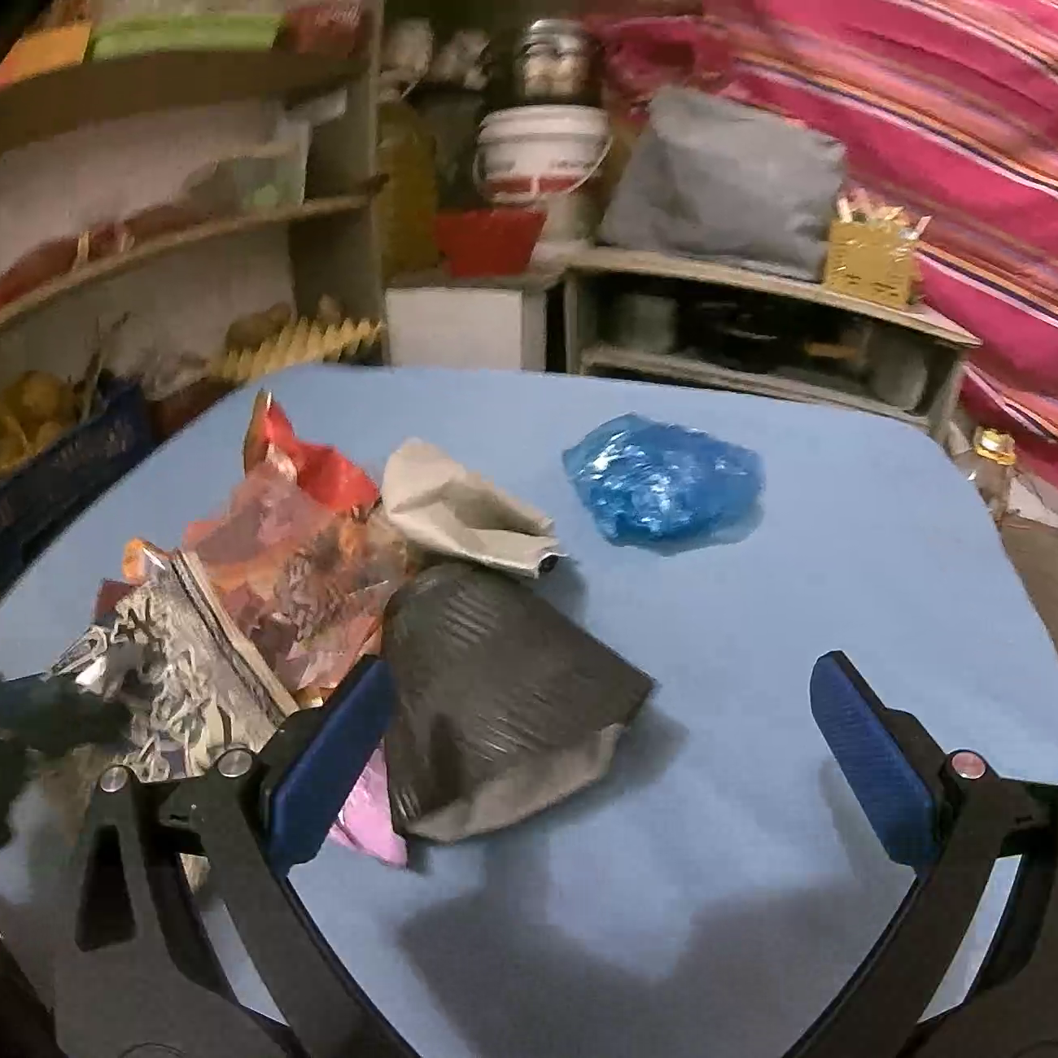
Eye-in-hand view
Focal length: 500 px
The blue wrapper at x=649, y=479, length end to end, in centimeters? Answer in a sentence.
In real life, the blue wrapper at x=649, y=479 is about 11.2 centimeters long.

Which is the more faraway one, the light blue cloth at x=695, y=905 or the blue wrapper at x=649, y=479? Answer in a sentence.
Of the light blue cloth at x=695, y=905 and the blue wrapper at x=649, y=479, the one sitting further away is the blue wrapper.

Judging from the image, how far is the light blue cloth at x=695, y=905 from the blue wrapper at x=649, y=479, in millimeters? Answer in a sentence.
The real-world distance between the light blue cloth at x=695, y=905 and the blue wrapper at x=649, y=479 is approximately 195 millimeters.

